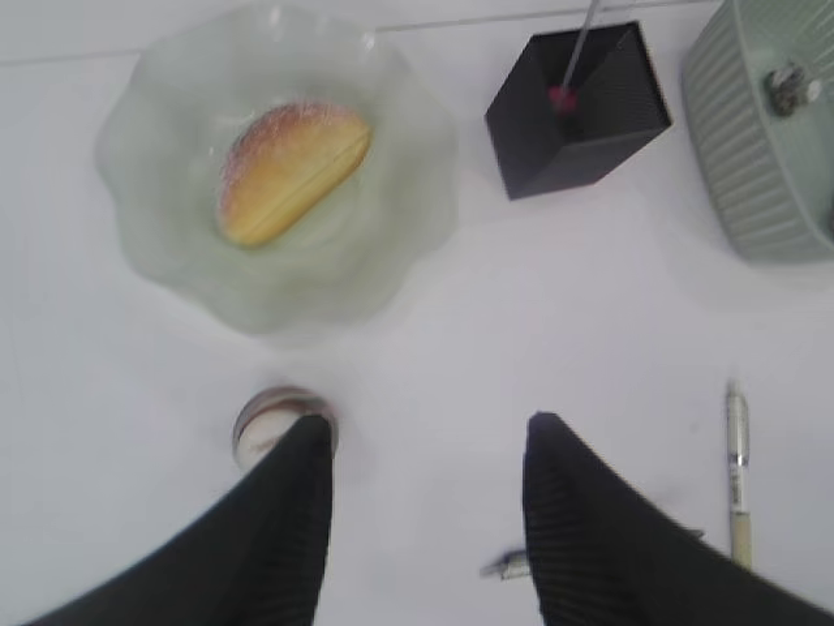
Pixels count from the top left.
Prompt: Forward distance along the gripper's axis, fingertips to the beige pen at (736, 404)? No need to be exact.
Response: 12 in

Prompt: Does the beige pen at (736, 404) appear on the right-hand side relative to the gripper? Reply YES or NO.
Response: YES

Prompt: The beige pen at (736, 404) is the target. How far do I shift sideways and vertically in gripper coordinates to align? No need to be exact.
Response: 9 in to the right and 7 in down

